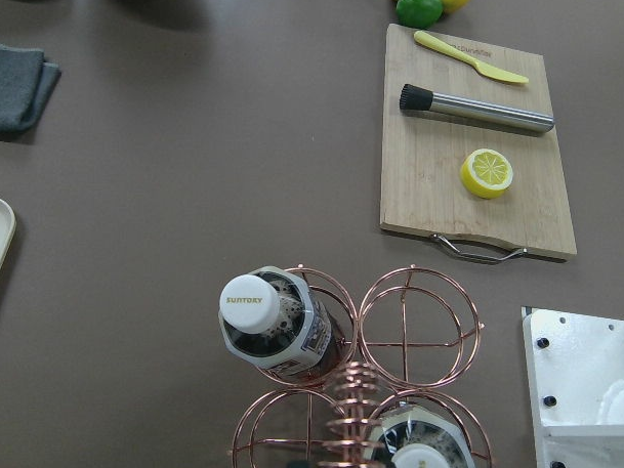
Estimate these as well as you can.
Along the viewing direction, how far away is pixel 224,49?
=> 25.0 inches
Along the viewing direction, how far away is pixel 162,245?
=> 19.8 inches
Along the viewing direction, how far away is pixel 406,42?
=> 26.9 inches
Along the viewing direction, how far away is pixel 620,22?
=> 32.0 inches
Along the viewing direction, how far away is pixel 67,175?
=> 20.4 inches
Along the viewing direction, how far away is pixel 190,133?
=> 22.4 inches
